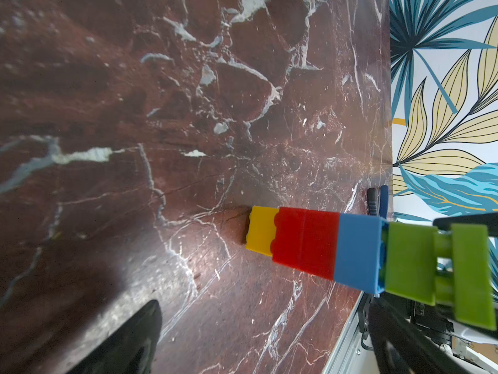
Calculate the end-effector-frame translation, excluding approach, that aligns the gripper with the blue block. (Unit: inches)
Move 1.7 in right and 0.8 in up.
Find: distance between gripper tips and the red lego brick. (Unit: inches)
Roughly 1.5 in.
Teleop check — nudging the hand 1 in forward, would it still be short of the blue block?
no
